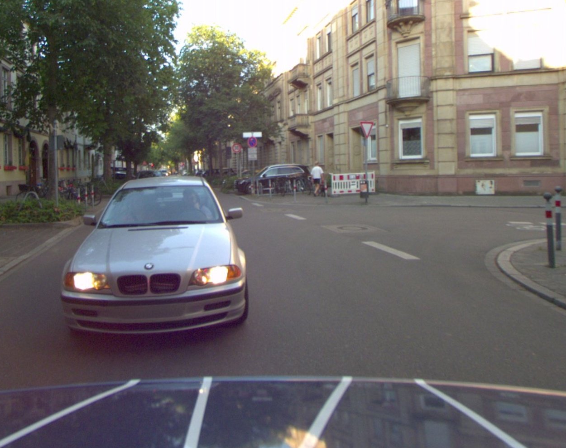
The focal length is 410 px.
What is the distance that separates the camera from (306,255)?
7.79 metres

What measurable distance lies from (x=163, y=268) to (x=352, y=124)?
71.4ft

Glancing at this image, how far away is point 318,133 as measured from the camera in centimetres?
2880

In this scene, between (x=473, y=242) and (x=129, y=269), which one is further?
(x=473, y=242)

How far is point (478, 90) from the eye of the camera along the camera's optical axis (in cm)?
1871

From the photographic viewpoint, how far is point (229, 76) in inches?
1370

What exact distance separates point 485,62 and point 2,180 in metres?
24.7

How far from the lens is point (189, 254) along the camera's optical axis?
397 centimetres

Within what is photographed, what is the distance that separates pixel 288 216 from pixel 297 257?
6.14 metres

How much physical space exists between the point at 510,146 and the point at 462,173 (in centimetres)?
211

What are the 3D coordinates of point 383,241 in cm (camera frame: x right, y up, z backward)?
(203, -32, -952)

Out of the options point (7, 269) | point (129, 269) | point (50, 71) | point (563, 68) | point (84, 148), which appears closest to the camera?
point (129, 269)

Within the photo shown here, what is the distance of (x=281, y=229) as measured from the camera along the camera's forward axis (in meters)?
11.1

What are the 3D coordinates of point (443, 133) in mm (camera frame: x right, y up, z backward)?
(6669, 3975, -18958)

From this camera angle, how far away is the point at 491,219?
13005 mm

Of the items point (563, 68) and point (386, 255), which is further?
point (563, 68)

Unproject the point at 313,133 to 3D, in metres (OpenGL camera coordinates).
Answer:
(1.91, 6.46, -29.64)

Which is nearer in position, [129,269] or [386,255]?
[129,269]

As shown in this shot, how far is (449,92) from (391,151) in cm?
349

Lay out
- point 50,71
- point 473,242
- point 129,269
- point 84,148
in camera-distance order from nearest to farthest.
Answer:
point 129,269
point 473,242
point 50,71
point 84,148

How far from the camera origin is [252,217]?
13484mm

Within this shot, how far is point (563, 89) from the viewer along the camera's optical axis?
18377 mm

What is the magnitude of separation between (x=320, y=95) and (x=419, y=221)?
18.4 m
